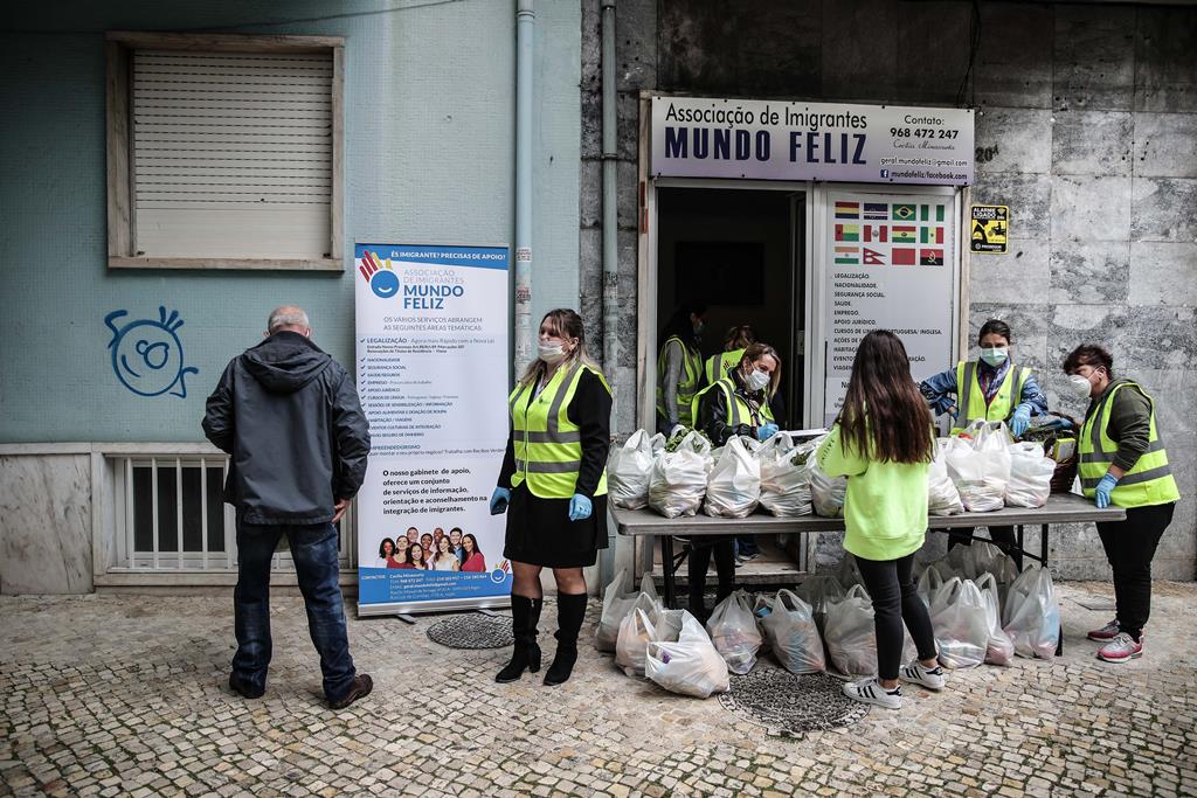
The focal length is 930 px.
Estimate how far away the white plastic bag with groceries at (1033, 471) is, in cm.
489.8
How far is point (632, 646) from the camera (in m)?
4.65
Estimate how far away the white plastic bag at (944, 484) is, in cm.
468.0
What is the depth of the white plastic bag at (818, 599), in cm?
517.2
